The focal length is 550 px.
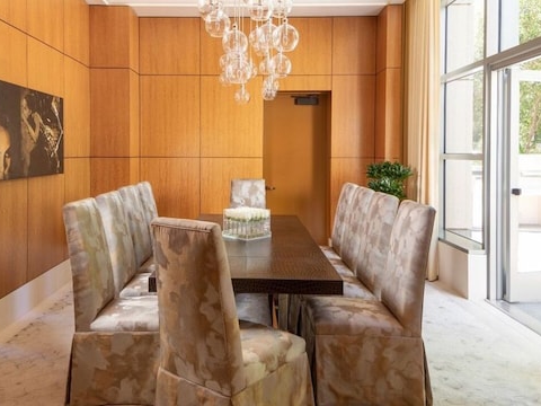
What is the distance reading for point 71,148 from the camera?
5.89 meters

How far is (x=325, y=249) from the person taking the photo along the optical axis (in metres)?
4.97

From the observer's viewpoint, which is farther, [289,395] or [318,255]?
[318,255]

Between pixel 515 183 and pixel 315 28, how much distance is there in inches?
131

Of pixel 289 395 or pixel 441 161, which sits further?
pixel 441 161

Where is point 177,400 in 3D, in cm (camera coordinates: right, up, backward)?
(-38, -80, -222)

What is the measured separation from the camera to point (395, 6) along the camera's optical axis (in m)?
6.61

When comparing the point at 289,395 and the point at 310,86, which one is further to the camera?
the point at 310,86

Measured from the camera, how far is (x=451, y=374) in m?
3.40

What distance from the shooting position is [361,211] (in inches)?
157

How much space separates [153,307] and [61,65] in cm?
348

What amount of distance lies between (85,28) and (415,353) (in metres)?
5.25

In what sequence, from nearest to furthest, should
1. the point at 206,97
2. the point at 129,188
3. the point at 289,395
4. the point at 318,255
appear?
the point at 289,395, the point at 318,255, the point at 129,188, the point at 206,97

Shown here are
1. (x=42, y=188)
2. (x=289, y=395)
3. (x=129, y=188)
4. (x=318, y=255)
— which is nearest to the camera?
(x=289, y=395)

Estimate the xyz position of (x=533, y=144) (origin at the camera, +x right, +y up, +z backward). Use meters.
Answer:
(2.23, 0.49, -4.83)

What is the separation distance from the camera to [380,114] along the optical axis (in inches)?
273

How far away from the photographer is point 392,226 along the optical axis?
130 inches

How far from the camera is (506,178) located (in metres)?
4.99

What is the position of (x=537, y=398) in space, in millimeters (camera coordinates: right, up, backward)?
(1440, -1059, -3080)

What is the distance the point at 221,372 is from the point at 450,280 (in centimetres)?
405

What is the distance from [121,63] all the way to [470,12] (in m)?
3.88

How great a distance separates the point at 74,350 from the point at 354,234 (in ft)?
7.10

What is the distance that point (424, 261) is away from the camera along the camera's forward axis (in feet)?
8.93
